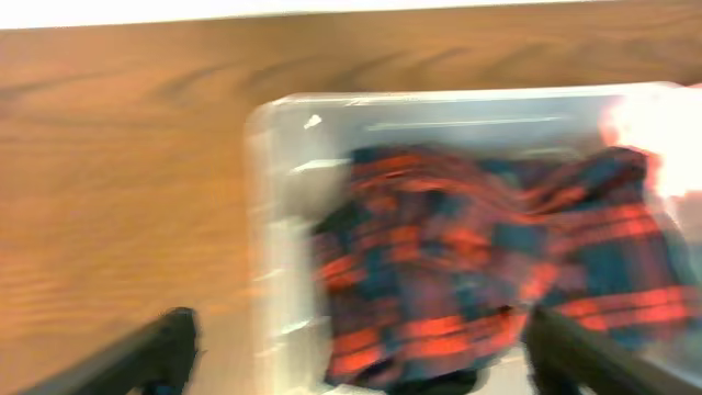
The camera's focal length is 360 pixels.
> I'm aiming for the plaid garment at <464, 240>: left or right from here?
Right, judging by the image.
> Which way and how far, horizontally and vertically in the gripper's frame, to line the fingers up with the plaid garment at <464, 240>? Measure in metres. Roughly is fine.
The gripper should go 0.10 m right and 0.09 m down.
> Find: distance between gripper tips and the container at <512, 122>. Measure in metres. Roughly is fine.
Around 0.32 m, I'd say.
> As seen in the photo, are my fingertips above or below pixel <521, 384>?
The fingertips appear above pixel <521, 384> in the photo.
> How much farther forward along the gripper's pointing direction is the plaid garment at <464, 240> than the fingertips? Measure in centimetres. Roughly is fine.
Approximately 19 cm.
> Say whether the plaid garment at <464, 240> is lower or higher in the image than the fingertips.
The plaid garment at <464, 240> is higher in the image.
